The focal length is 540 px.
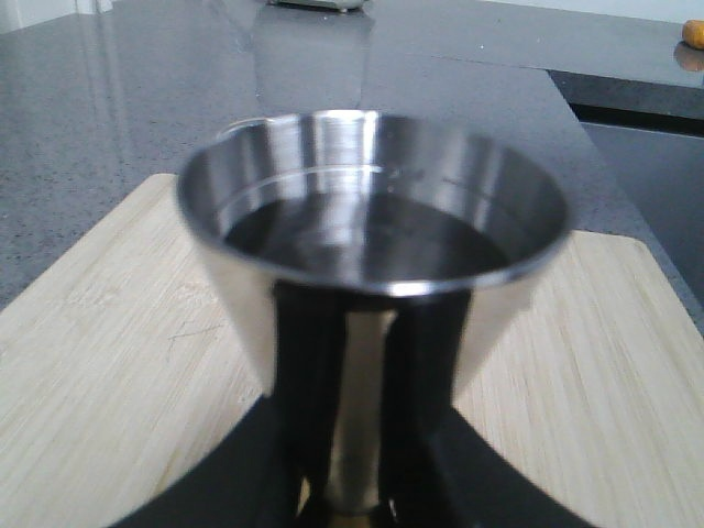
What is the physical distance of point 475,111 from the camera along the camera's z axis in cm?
52.8

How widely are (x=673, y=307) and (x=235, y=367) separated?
0.194 m

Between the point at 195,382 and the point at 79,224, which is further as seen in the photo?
the point at 79,224

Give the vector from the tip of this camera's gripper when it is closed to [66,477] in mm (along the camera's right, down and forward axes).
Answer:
(-80, 33, 37)

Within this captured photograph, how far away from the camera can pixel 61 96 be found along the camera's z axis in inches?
18.05

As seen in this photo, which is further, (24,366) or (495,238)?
(24,366)

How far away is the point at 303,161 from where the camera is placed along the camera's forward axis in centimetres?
8.3

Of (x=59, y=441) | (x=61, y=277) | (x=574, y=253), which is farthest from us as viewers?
(x=574, y=253)

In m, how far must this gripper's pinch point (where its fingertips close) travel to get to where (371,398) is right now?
0.061

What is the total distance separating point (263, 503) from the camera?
0.065m

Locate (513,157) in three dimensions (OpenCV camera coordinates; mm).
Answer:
(24, -12, 80)

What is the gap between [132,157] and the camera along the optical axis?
37.2 centimetres

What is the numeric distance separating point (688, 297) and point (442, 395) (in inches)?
11.14

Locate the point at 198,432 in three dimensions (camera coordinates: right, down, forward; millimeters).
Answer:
(-48, 59, 169)

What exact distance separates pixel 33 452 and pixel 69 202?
19.0 cm

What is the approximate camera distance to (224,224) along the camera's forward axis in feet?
0.254

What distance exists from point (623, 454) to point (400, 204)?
140mm

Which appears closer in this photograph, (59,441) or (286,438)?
(286,438)

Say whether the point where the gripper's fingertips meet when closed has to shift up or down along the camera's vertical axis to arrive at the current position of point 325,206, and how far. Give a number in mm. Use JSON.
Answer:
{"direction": "up", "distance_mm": 39}

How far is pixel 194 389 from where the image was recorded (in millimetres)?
183

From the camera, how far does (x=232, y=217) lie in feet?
0.260

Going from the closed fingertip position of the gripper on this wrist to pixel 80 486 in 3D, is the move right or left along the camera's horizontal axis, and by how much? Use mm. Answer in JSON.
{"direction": "left", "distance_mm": 75}

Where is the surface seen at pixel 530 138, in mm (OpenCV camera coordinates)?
(157, -91, 479)

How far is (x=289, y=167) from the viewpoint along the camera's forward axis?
83mm

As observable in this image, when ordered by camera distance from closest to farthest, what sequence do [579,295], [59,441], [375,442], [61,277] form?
[375,442], [59,441], [61,277], [579,295]

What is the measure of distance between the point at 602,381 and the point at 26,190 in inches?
12.50
